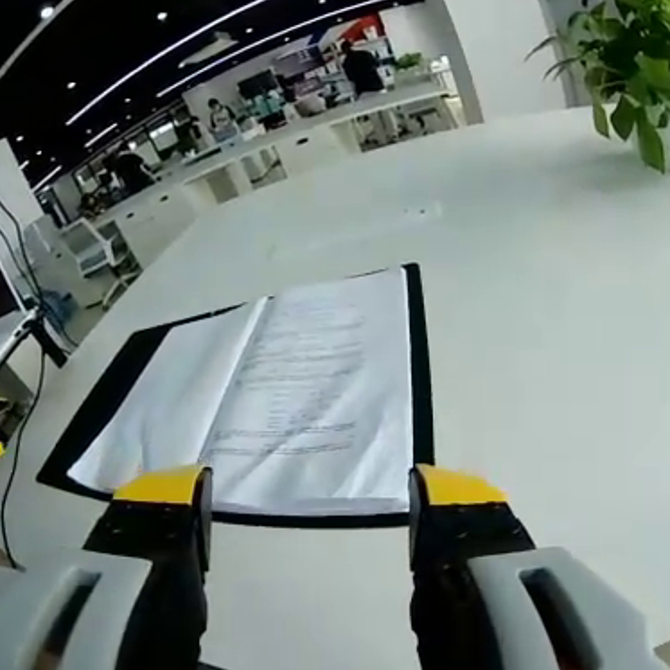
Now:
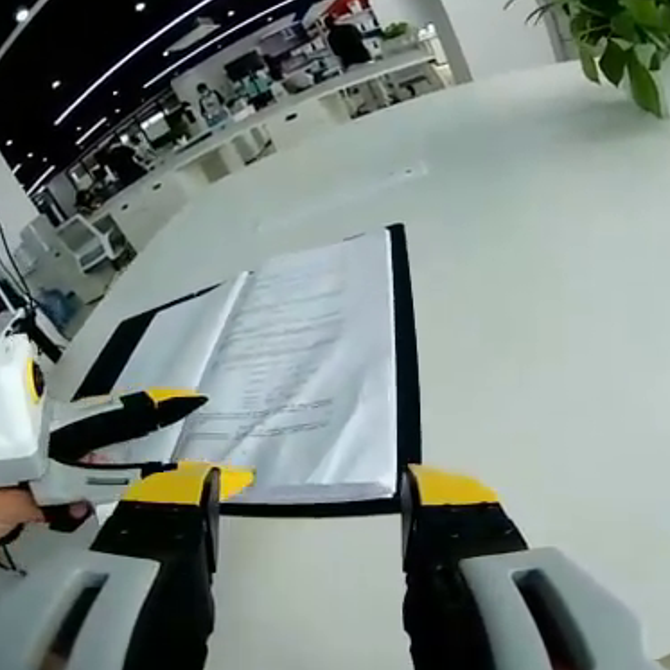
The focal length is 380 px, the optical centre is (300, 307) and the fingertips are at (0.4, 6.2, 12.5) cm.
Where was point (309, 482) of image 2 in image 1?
[335, 496]
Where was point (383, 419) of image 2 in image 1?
[402, 443]
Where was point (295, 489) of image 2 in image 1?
[321, 503]
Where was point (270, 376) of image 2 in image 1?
[293, 399]
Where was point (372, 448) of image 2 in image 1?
[393, 468]
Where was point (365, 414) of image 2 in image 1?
[386, 438]
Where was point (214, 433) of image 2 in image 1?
[239, 449]
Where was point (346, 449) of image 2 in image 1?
[369, 469]
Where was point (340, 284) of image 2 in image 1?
[360, 317]
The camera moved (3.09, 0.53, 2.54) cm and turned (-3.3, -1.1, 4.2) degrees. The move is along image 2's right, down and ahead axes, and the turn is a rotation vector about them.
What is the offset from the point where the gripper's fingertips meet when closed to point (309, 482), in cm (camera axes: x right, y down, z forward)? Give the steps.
Same point in image 1: (335, 496)
Lens distortion: too large to triangulate
Depth by eye ≈ 20.9 cm
Right of the camera ≈ 0.5 cm
Down from the camera ≈ 10.4 cm
From the fingertips = (right, down, depth) − fingertips = (0.5, 10.4, 20.9) − (0.4, 6.2, 12.5) = (0.1, 4.2, 8.4) cm
Between the fingers? no
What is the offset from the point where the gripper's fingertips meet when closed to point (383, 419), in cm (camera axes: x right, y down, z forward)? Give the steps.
Same point in image 1: (402, 443)
Lens distortion: too large to triangulate
Depth by eye ≈ 22.8 cm
Right of the camera ≈ 5.2 cm
Down from the camera ≈ 7.0 cm
From the fingertips = (right, down, depth) − fingertips = (5.2, 7.0, 22.8) − (0.4, 6.2, 12.5) = (4.8, 0.8, 10.3) cm
Between the fingers? no
